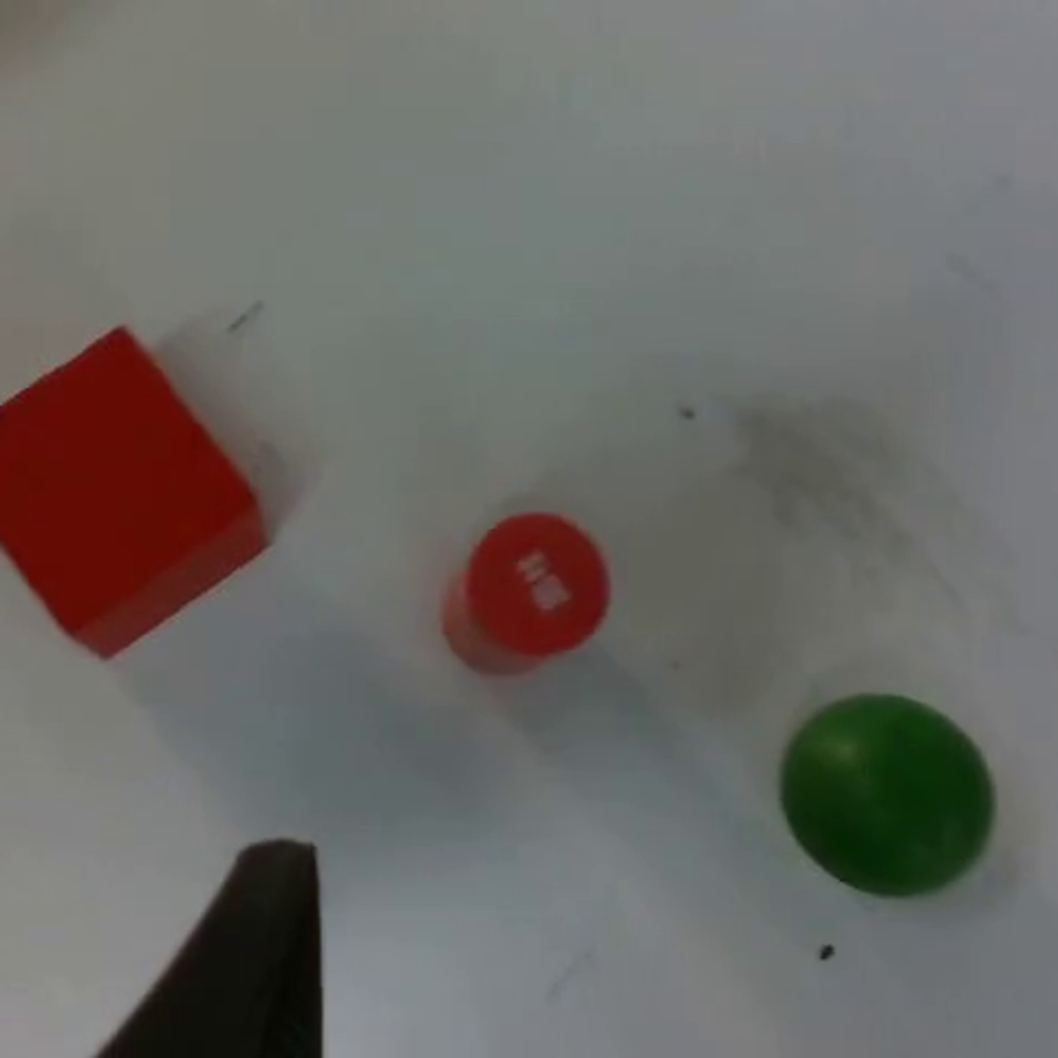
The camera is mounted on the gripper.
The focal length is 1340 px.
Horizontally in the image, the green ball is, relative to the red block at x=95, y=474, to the right.
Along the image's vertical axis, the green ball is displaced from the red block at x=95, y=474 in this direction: down.
